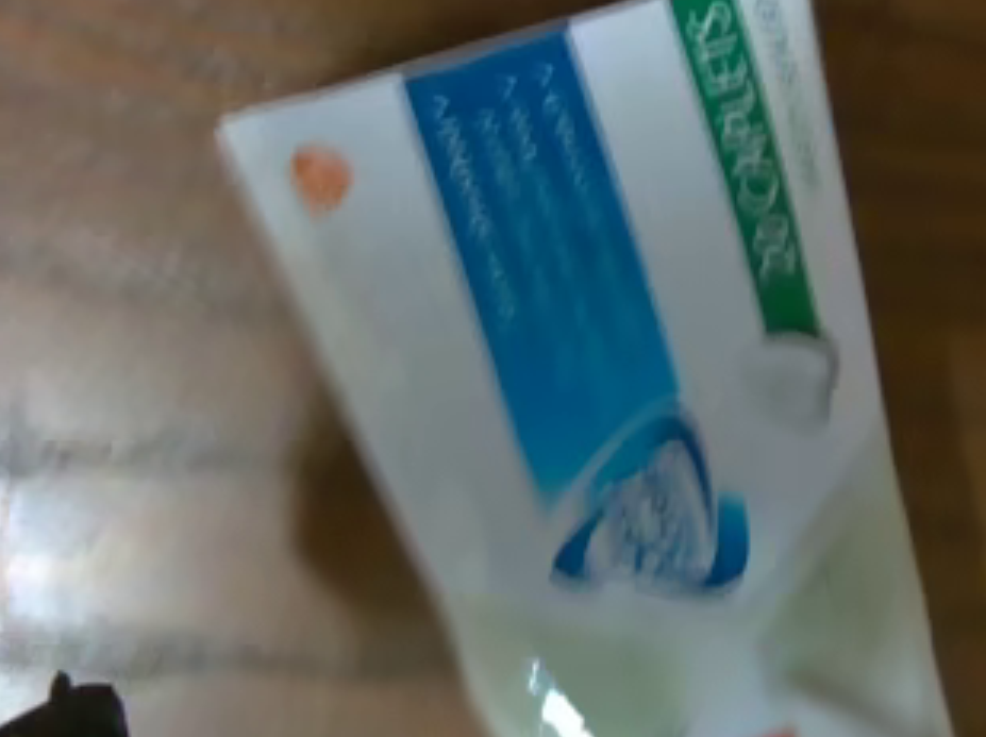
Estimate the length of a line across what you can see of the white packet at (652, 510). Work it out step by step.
Actual size ≈ 4.4 cm
Edges: (416, 558), (889, 462)
Apparent size = sqrt((889 - 416)^2 + (558 - 462)^2) = 483 px
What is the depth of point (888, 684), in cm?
10.0
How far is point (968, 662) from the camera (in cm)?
13.6
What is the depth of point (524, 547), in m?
0.09
